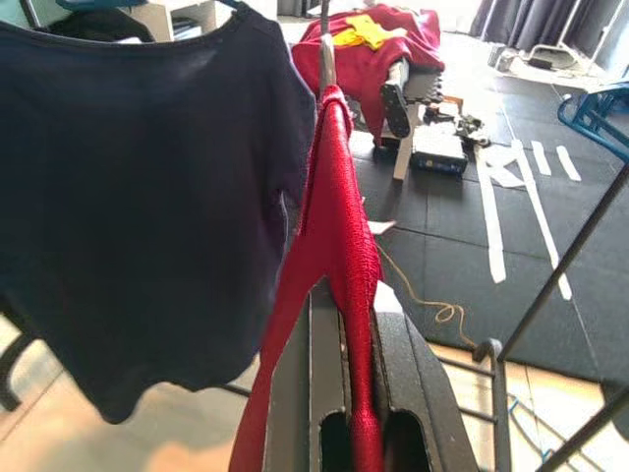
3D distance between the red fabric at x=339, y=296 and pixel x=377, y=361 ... 1.6 centimetres
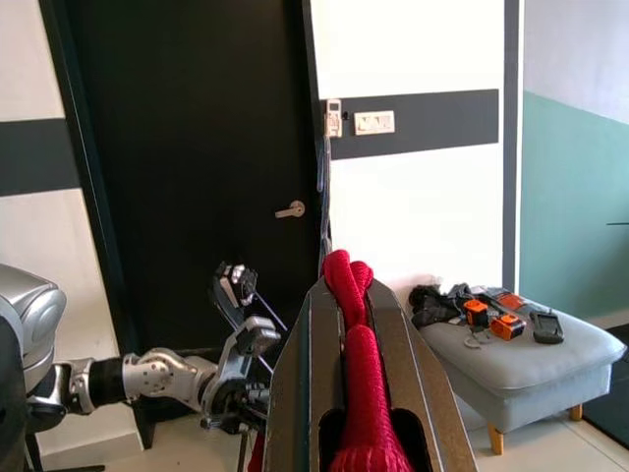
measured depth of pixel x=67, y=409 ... 48.1 centimetres
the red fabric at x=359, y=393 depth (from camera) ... 6.5 centimetres
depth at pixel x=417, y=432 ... 6.5 centimetres
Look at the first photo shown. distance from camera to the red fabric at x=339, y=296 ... 8.3 centimetres
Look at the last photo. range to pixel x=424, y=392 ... 6.9 centimetres
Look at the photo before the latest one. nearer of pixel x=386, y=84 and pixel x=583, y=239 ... pixel x=583, y=239
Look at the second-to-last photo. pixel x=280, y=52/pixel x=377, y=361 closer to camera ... pixel x=377, y=361
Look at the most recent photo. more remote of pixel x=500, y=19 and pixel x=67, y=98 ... pixel x=500, y=19
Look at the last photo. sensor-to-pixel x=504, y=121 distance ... 160.8 centimetres
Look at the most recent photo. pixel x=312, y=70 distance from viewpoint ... 133.6 centimetres
